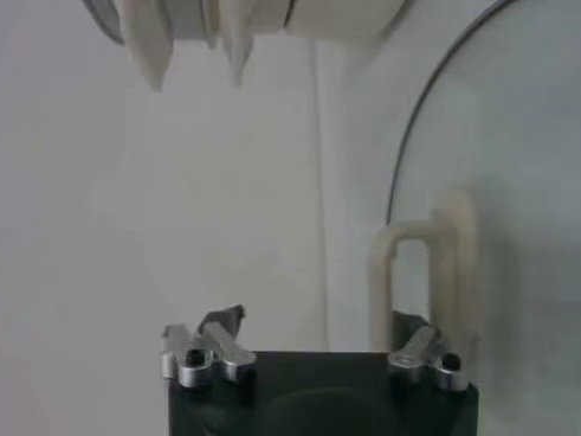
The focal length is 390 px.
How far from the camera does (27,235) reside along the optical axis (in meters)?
0.523

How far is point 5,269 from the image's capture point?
0.519 meters

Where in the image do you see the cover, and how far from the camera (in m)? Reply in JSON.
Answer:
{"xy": [544, 213], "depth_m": 0.171}

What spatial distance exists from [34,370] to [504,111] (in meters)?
0.613

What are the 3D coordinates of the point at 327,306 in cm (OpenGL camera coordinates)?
(5.3, -12.8, -56.3)

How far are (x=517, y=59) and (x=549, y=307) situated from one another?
0.115 meters

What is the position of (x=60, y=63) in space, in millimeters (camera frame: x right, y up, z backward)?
(-312, 210, -531)

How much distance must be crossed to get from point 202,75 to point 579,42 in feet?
1.607

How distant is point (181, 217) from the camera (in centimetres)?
54.9

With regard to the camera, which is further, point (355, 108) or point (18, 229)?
point (18, 229)

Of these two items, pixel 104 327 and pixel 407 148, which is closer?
pixel 407 148

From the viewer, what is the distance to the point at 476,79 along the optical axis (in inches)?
8.24

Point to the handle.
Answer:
(425, 277)

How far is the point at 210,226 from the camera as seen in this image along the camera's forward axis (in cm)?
55.4

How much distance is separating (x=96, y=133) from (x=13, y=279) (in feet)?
0.730

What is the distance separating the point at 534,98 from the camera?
0.567 feet

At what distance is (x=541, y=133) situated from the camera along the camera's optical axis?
17.1cm

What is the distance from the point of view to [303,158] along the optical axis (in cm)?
57.4
